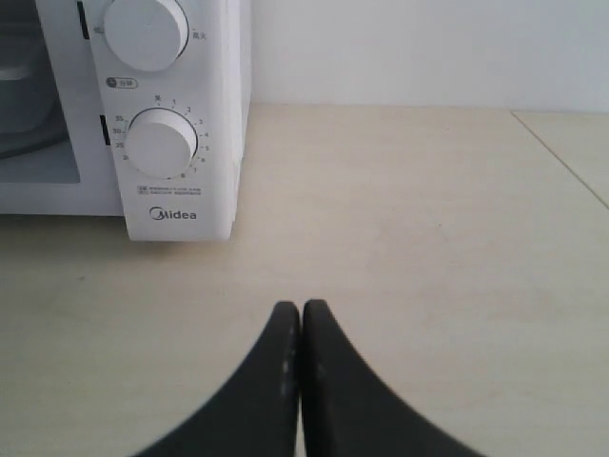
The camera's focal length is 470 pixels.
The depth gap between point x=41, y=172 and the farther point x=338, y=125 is 9.7 inches.
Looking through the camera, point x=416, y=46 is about 25.0 inches away.
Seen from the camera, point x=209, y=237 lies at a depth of 15.2 inches.
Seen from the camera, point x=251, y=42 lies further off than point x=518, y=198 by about 4.3 inches.
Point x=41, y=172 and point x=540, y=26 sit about 24.2 inches from each other.
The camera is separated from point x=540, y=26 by 24.6 inches.
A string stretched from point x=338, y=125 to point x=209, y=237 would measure 12.1 inches.
